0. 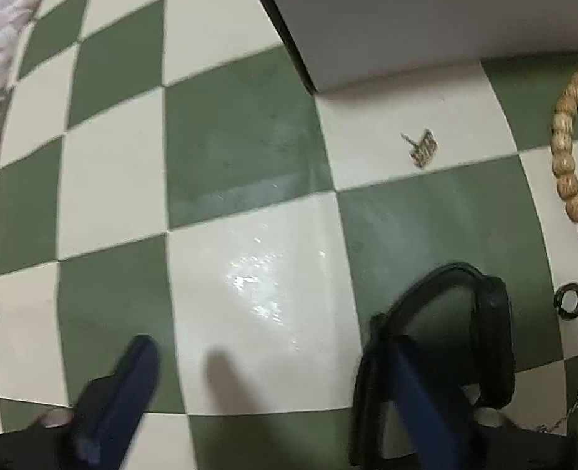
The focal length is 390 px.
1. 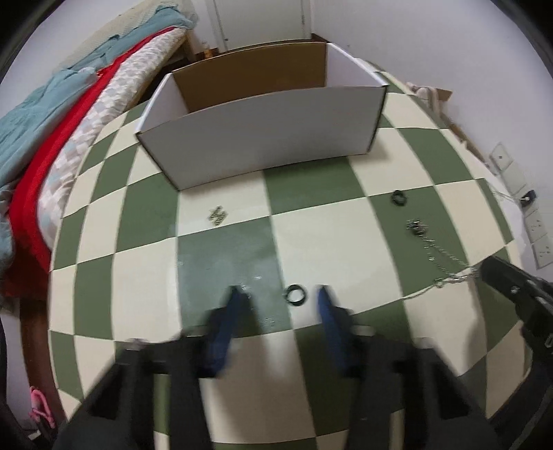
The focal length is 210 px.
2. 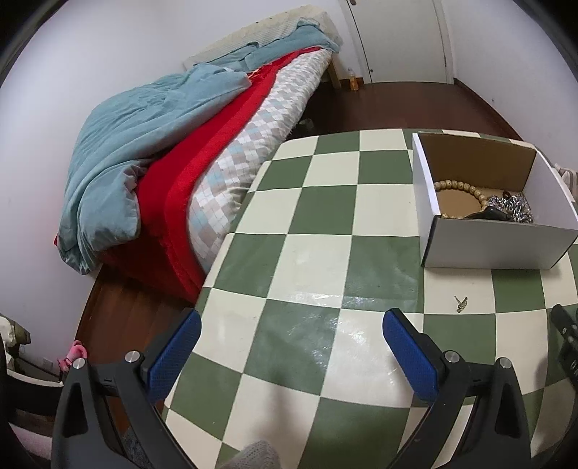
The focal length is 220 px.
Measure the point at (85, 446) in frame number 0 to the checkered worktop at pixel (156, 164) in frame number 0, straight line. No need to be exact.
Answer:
0.14 meters
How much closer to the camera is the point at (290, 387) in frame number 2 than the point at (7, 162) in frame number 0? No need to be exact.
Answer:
0.05 meters
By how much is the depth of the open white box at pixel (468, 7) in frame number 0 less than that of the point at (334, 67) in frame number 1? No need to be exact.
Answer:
0.07 meters
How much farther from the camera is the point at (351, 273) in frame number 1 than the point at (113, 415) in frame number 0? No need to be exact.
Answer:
0.05 meters
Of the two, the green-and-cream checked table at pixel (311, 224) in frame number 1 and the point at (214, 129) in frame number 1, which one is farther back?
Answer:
the green-and-cream checked table at pixel (311, 224) in frame number 1
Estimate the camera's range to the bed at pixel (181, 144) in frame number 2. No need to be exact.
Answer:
0.48 meters
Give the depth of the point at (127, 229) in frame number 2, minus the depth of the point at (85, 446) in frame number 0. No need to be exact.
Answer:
0.27 meters
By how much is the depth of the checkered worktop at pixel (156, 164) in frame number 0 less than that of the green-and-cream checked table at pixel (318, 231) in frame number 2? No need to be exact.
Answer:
0.07 meters
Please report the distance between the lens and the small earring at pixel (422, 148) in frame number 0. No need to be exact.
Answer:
0.14 meters
